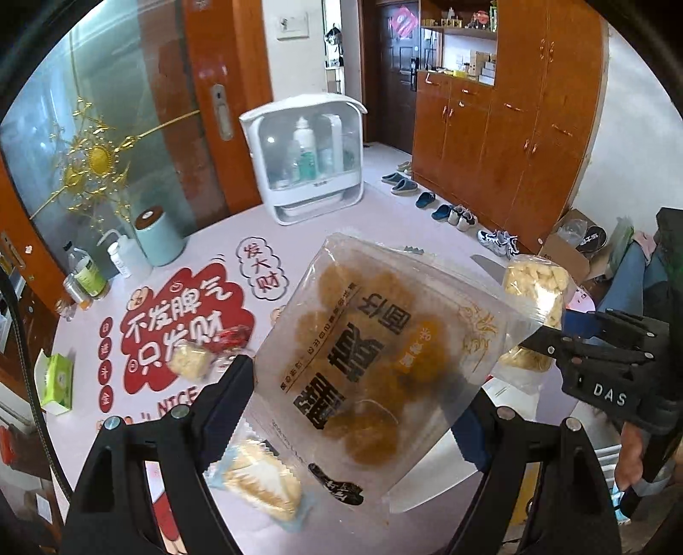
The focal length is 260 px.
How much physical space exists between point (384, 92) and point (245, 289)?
311.8cm

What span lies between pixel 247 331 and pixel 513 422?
45.0 centimetres

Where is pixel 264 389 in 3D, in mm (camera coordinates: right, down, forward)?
(-32, 43, 103)

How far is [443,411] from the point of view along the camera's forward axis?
7.2 centimetres

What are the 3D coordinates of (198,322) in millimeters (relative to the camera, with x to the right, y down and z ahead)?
(-282, 65, 468)

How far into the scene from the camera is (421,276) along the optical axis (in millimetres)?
96

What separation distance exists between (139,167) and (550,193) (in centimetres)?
195.8

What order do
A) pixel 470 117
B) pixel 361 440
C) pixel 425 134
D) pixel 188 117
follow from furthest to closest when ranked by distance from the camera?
pixel 425 134 > pixel 470 117 > pixel 188 117 > pixel 361 440

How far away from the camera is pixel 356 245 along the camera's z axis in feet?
0.362

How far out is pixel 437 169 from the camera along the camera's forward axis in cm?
192.1

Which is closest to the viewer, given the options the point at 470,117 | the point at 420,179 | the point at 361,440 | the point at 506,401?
the point at 361,440

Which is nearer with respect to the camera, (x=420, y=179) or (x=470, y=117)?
(x=470, y=117)

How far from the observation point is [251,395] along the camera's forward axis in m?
0.099

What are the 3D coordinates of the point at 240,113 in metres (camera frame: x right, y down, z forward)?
(-0.252, -0.449, 0.528)

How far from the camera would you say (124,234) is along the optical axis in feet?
1.728

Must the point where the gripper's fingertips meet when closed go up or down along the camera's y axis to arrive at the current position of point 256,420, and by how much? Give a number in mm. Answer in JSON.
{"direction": "down", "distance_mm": 25}

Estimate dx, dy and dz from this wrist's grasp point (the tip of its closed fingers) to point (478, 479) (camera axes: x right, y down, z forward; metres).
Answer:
(0.201, 0.238, 0.134)

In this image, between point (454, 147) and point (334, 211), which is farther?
point (454, 147)

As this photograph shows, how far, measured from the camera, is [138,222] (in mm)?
500

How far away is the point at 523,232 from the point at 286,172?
5.485 feet

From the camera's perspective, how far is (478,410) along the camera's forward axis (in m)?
0.068

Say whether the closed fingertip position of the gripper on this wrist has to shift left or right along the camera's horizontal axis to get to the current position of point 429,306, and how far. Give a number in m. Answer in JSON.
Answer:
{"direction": "right", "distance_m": 0.031}

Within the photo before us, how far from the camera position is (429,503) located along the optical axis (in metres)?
0.254

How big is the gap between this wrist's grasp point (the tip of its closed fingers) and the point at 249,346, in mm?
346

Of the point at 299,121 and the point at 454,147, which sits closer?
the point at 299,121

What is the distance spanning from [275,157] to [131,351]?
53.0 cm

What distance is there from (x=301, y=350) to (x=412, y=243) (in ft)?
1.738
